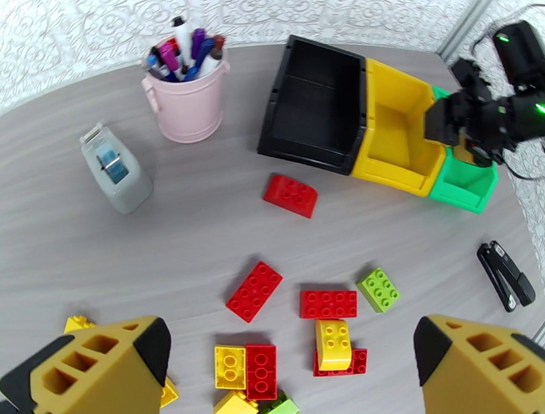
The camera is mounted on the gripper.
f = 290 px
Q1. How far would I have to move to get from the bench @ (170, 232) to the legos @ (328, 304) in a straight line?
A1. about 19.7 centimetres

Q2. closest to cam between the point at (521, 175) and the bench @ (170, 232)?
A2. the bench @ (170, 232)

Q3. Please report the distance between the lens and the legos @ (328, 304).
A3. about 30.5 centimetres

Q4. Say whether the point at (361, 250) sits closer to the lens than the point at (171, 324) does. Yes or no?
A4. no

